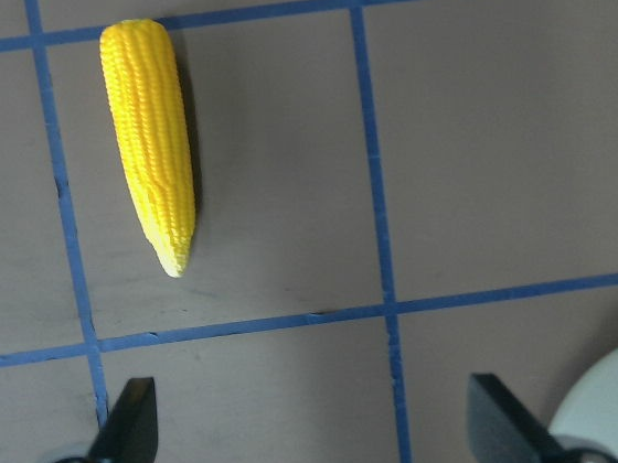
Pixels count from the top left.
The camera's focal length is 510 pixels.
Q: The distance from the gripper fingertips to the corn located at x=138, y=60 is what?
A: approximately 10.4 in
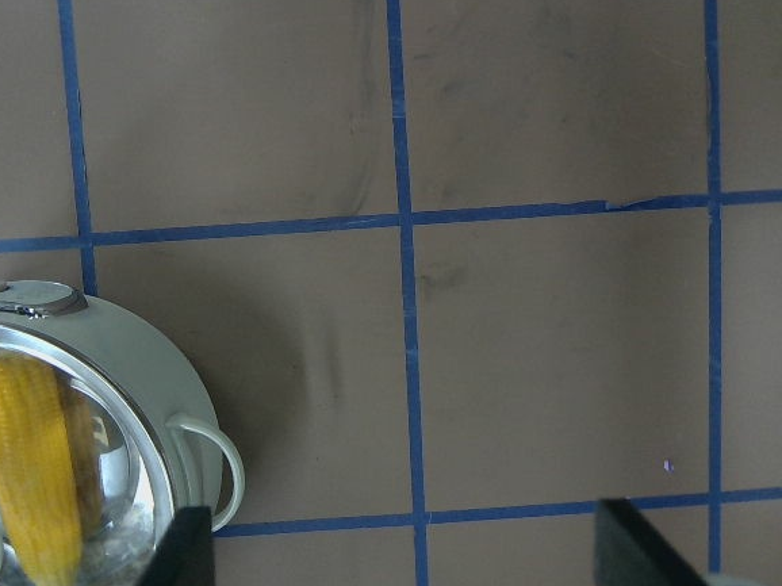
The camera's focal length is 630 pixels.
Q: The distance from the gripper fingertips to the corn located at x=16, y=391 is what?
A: approximately 12.7 in
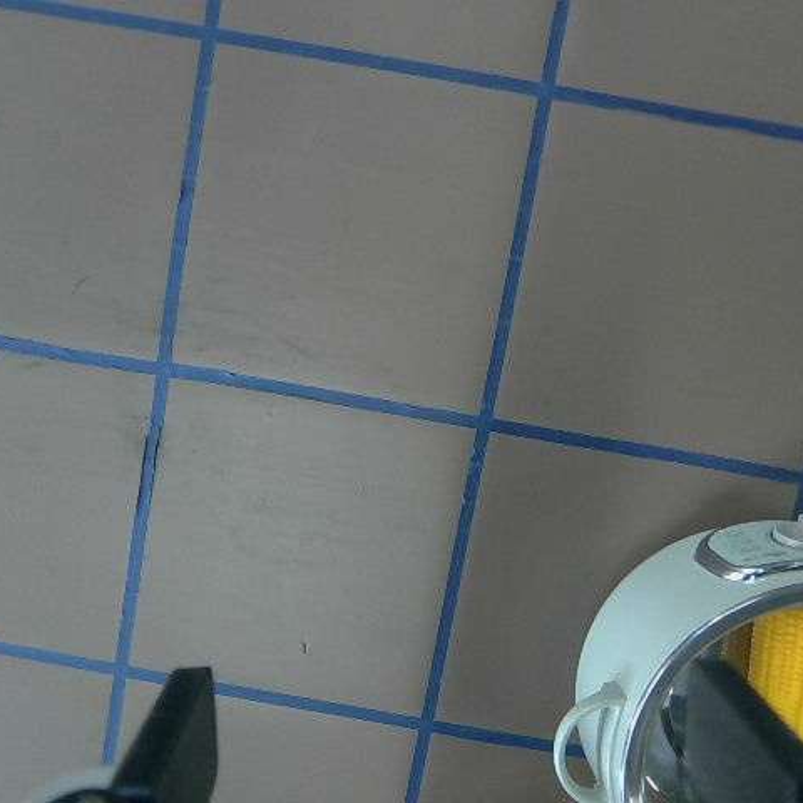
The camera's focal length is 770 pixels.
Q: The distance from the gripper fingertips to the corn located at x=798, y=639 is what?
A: approximately 16.5 in
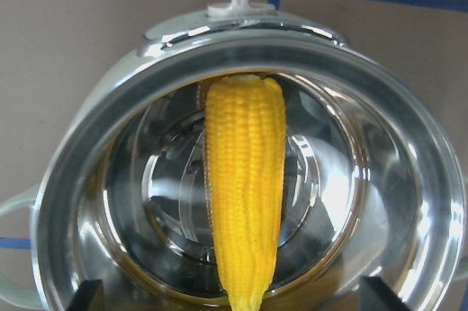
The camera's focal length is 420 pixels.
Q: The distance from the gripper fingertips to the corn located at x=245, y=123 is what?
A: approximately 4.1 in
